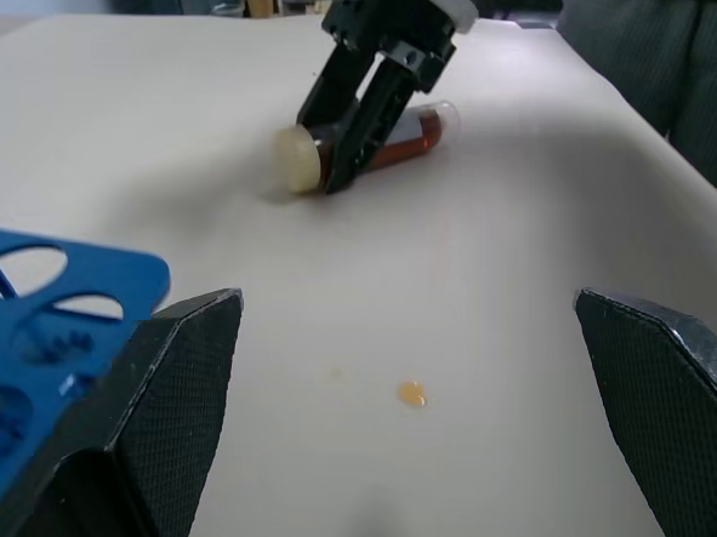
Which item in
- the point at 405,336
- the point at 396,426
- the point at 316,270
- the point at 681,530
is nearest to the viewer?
the point at 681,530

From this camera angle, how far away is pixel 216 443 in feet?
0.282

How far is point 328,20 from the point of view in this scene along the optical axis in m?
0.243

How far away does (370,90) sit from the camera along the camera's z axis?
0.238m

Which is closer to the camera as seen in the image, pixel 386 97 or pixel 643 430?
pixel 643 430

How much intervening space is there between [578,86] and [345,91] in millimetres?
245

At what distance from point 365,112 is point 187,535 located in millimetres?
208

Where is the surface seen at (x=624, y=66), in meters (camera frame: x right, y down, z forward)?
(0.330, -0.252, 0.578)

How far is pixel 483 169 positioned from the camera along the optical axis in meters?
0.281

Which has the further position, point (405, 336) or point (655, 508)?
point (405, 336)

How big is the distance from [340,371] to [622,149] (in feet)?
0.839

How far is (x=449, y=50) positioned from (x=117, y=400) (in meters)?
0.231

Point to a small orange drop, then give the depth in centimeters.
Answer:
[411,394], 16.3 centimeters

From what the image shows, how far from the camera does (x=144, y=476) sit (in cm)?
6.2

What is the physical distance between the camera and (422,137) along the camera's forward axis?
0.948 ft

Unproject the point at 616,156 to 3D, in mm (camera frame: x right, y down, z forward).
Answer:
(166, -72, 301)

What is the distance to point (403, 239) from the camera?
0.749 feet

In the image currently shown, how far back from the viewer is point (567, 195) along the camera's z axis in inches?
10.27
